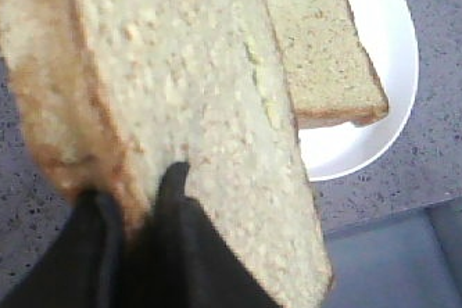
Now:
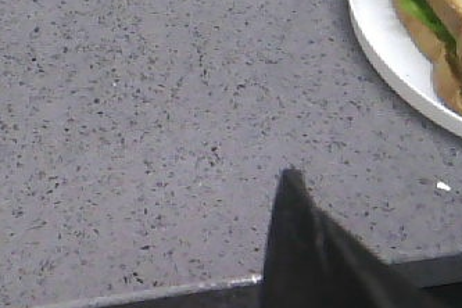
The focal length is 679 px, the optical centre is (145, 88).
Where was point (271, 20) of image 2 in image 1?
out of view
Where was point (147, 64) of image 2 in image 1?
out of view
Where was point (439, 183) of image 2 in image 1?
hidden
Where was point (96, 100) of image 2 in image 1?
out of view
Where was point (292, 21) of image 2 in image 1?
out of view
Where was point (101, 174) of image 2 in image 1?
out of view
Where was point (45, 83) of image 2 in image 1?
out of view
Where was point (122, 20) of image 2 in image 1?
out of view
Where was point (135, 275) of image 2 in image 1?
out of view
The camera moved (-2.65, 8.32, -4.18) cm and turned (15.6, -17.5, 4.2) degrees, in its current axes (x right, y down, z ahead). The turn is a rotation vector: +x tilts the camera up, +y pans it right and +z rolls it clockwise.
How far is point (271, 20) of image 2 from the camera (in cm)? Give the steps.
Match in image 1: out of view, so can't triangulate
Estimated depth ≈ 36.8 cm
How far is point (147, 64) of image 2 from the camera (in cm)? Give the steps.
Match in image 1: out of view, so can't triangulate
Estimated depth ≈ 34.2 cm
